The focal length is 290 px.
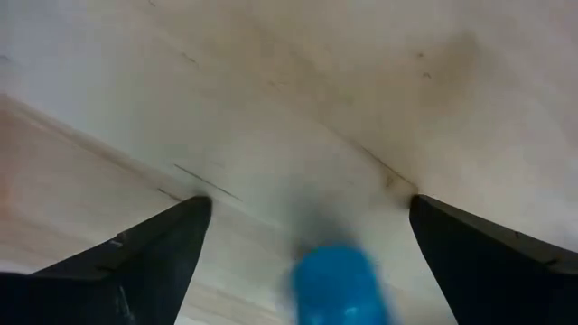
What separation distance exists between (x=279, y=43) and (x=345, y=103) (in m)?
0.027

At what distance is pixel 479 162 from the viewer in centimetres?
10.6

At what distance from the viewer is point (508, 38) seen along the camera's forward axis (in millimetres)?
85

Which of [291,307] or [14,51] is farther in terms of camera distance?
[291,307]

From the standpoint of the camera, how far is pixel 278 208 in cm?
11.2

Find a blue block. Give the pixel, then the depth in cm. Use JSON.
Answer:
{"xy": [336, 284], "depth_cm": 10.9}

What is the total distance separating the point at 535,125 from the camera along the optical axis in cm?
10.0

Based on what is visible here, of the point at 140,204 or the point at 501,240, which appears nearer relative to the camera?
the point at 501,240

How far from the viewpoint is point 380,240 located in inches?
4.82

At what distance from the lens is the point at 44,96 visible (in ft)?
0.285

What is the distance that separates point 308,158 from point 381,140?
0.084 ft

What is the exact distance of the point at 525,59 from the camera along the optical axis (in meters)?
0.088

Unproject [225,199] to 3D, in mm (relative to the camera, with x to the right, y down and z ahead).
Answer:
(-23, 15, 109)

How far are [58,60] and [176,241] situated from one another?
0.061 m

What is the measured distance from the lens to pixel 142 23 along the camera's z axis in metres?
0.079

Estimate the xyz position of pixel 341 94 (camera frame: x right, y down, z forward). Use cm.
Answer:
(1.7, -2.1, 9.1)

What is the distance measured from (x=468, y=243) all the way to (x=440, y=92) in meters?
0.046

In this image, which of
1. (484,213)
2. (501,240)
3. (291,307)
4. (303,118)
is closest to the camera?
(501,240)
